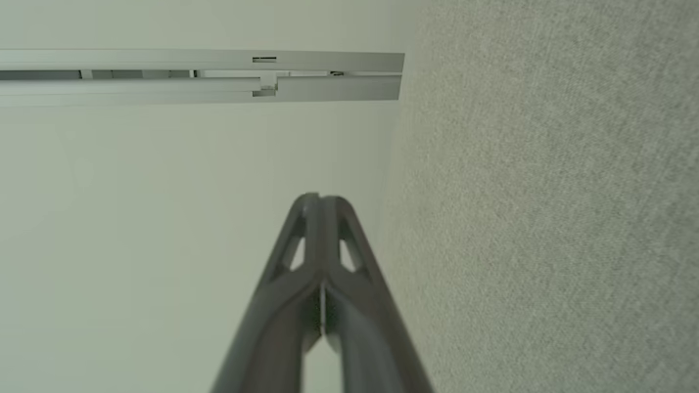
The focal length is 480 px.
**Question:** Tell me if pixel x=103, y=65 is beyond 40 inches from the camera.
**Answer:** no

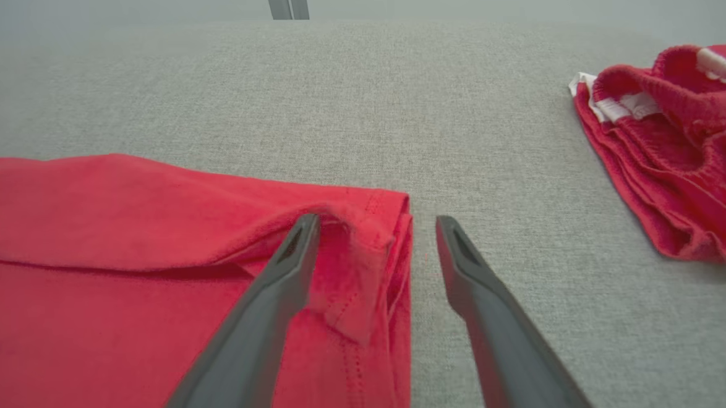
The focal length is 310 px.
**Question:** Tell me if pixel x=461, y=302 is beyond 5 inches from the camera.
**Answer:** no

